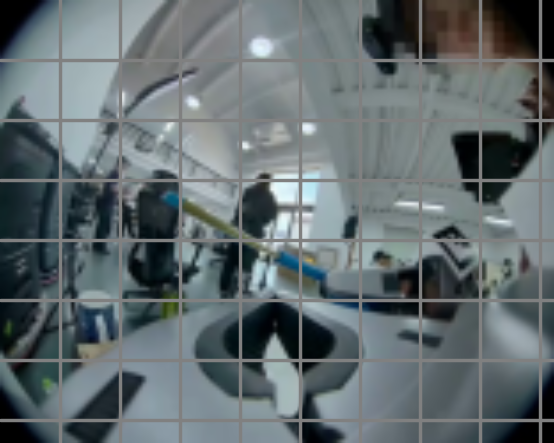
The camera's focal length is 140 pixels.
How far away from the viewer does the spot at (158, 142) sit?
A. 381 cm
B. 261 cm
A. 381 cm
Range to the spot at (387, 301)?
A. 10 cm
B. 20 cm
A. 10 cm
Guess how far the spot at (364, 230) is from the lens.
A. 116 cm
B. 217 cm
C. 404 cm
C. 404 cm
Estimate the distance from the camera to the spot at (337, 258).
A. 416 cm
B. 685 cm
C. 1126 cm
A. 416 cm
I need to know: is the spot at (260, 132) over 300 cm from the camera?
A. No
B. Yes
B. Yes
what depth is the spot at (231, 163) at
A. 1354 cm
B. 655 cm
B. 655 cm
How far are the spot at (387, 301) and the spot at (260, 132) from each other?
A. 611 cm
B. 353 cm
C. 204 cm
A. 611 cm
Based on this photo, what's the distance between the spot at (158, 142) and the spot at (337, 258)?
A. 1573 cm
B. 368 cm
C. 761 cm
C. 761 cm
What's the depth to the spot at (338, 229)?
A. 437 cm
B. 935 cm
A. 437 cm
